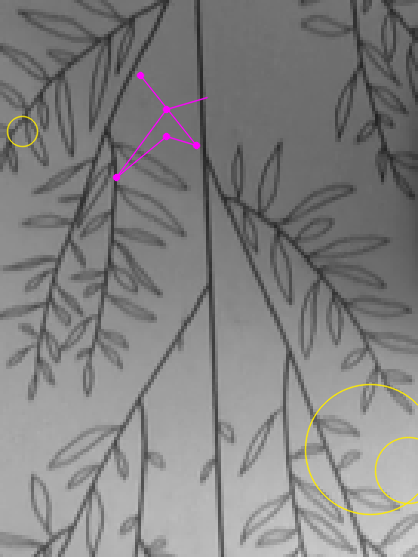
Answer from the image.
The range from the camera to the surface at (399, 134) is 97 mm.
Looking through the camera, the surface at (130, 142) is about 93 mm away.
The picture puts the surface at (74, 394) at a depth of 98 mm.
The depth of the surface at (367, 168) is 98 mm.
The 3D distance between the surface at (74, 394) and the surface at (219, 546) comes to 28 mm.
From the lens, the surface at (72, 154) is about 93 mm away.
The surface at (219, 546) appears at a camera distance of 103 mm.
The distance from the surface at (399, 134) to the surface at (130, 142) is 34 mm.
